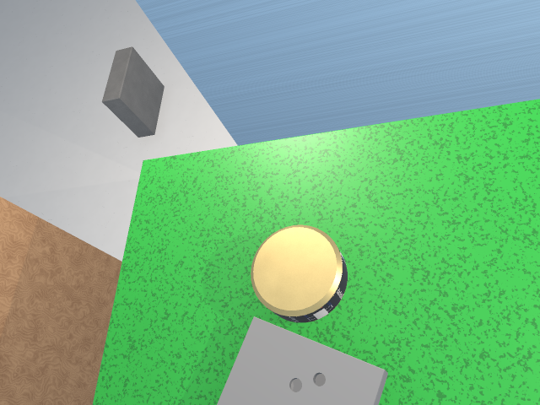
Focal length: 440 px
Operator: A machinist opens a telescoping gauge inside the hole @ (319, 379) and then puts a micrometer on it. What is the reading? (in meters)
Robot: 0.010 metres.
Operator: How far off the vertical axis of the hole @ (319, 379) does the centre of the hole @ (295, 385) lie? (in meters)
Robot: 0.020 metres.
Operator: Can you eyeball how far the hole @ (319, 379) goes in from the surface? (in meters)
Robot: 0.007 metres.
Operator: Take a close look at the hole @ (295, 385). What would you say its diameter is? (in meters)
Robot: 0.011 metres.
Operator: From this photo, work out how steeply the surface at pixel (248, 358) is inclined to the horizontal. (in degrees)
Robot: 0°.
